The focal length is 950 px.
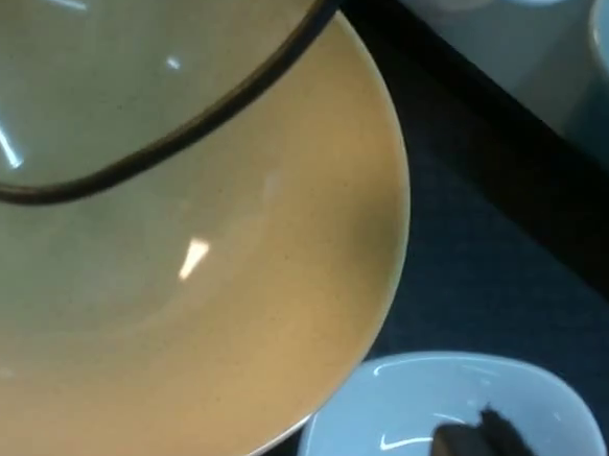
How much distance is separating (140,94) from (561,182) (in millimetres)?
202

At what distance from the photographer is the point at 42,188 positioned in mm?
392

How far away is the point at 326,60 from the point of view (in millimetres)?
367

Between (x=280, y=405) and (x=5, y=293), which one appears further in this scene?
(x=5, y=293)

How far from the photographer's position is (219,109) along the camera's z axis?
1.256 ft

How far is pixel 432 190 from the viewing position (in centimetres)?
44.8

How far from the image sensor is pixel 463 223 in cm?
44.6

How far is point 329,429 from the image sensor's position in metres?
0.371

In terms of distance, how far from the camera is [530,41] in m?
0.457

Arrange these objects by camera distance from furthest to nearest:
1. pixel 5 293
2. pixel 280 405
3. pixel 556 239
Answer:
pixel 556 239 > pixel 5 293 > pixel 280 405

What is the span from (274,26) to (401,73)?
11.1 cm

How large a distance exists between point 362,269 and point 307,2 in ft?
0.335

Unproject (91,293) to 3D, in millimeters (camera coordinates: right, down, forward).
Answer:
(-89, 27, 388)

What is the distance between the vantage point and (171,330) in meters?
0.378

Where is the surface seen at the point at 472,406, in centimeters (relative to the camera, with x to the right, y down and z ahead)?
(6.8, 7.3, 39.3)

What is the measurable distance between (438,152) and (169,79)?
0.135 m

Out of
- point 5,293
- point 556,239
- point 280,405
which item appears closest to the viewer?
point 280,405

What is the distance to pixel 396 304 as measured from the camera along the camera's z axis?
0.426 m

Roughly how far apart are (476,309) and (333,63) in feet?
0.451

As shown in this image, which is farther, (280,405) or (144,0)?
(144,0)

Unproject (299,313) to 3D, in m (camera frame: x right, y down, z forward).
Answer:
(-0.002, 0.032, 0.353)

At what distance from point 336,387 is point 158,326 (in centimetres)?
9.6

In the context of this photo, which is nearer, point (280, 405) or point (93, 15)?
point (280, 405)
